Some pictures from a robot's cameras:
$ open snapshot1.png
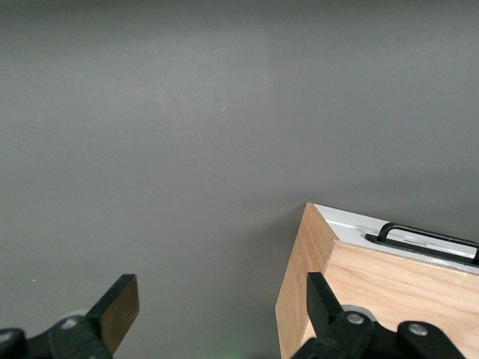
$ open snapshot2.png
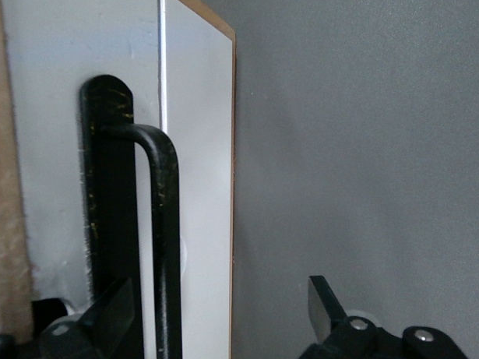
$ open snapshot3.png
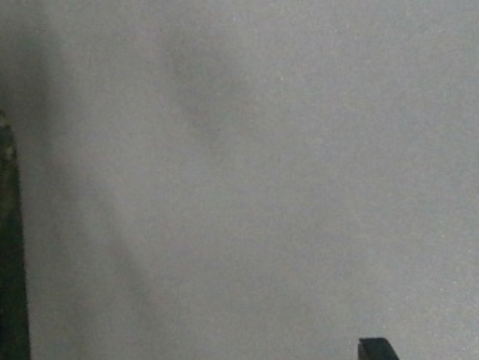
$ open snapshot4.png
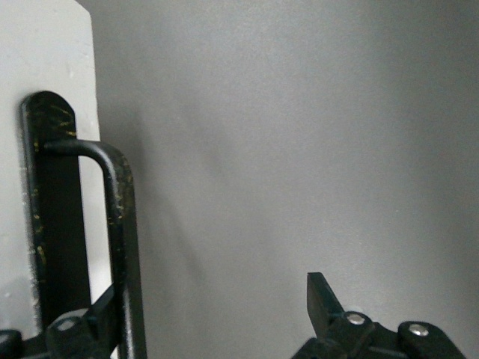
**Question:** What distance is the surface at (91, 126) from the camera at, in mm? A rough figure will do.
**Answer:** 154

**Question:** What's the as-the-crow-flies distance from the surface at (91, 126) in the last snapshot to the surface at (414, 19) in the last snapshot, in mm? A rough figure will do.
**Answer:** 289

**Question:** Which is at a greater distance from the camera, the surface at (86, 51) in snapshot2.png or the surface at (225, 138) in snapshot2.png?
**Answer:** surface at (225, 138) in snapshot2.png

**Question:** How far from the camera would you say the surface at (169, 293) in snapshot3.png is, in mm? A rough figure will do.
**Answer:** 285

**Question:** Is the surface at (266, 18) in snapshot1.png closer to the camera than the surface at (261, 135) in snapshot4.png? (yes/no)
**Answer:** no

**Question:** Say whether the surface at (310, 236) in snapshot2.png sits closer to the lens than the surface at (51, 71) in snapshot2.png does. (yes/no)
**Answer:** no

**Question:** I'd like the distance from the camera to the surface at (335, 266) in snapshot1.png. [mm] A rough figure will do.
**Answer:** 404

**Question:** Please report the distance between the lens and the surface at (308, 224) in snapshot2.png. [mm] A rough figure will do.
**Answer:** 272

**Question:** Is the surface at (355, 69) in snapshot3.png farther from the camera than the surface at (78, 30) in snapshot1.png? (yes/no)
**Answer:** no

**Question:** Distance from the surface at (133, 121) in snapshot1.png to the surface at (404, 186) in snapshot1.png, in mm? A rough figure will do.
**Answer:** 564

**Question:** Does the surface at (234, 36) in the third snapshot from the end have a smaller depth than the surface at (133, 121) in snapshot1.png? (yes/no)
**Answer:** yes

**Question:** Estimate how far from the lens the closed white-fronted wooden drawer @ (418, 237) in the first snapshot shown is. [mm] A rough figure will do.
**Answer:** 470

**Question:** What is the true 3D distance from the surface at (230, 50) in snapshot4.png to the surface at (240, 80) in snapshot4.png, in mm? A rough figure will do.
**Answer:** 29

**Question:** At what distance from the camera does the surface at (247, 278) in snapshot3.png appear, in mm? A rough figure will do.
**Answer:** 280

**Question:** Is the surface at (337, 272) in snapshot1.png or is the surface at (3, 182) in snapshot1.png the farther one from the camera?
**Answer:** surface at (3, 182) in snapshot1.png

